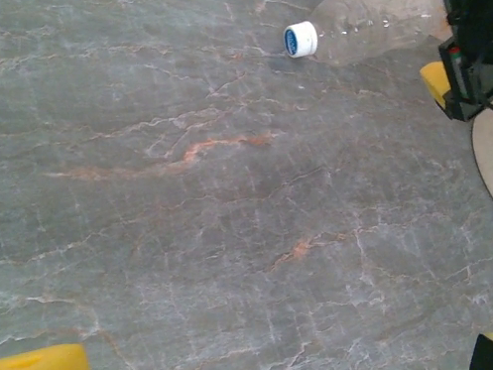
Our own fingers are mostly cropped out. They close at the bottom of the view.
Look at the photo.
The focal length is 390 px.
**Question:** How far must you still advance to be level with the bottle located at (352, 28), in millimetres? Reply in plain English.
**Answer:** Along the gripper's pointing direction, the bottle located at (352, 28) lies ahead of the fingertips by 350 millimetres.

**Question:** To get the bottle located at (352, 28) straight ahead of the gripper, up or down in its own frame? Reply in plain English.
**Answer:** In the tool frame, pointing straight at the bottle located at (352, 28) requires the gripper to move up.

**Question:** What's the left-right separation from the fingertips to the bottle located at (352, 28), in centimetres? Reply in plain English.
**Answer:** For the fingers to line up with the bottle located at (352, 28), the hand should shift 7.0 centimetres right.

